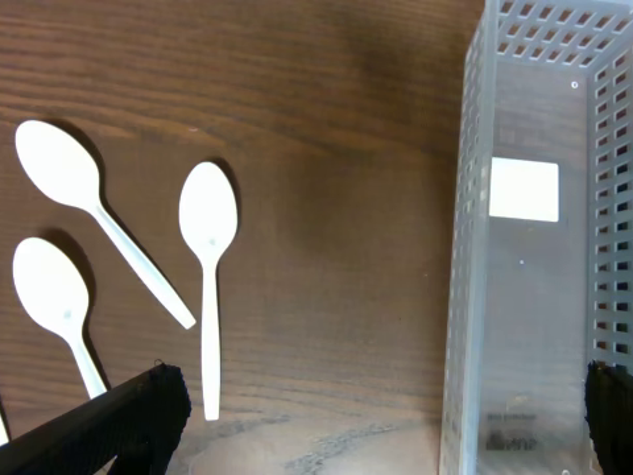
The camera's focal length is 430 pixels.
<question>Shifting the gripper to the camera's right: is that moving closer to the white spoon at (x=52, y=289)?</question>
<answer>No</answer>
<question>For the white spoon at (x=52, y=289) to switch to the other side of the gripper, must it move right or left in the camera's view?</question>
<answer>Right</answer>
